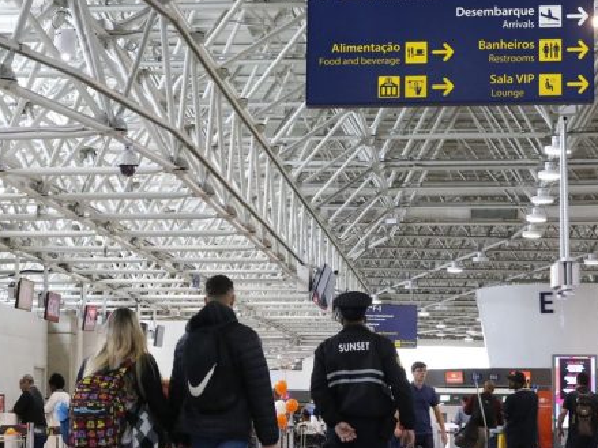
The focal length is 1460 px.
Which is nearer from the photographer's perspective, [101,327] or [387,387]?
[387,387]

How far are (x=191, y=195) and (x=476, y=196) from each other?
64.5 feet

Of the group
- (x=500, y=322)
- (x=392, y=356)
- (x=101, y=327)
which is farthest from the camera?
(x=500, y=322)

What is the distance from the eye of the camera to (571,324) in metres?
46.1

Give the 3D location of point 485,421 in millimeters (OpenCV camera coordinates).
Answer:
(2436, 2581, 19139)

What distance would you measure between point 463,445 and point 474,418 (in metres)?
0.55

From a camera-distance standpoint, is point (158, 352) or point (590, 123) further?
point (158, 352)

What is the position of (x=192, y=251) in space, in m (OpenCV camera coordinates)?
(-2.15, 0.55, 29.36)

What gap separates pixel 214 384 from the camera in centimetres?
771

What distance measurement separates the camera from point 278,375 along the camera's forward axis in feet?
252

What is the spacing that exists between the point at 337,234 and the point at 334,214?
2779mm

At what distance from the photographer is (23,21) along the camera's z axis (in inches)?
475

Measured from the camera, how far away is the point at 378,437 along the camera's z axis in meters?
8.97

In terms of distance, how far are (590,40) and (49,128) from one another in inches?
243

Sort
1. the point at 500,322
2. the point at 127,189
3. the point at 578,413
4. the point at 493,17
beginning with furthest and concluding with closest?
the point at 500,322
the point at 127,189
the point at 578,413
the point at 493,17

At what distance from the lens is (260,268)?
35.1m

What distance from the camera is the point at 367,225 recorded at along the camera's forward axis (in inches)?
1554

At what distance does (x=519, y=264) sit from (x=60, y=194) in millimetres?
31340

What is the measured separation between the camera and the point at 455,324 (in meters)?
75.1

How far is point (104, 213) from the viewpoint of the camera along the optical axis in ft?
77.6

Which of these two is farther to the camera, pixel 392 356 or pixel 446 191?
pixel 446 191

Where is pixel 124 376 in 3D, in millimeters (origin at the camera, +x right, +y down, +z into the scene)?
(-938, 821, 7798)

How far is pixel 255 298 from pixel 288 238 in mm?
14760
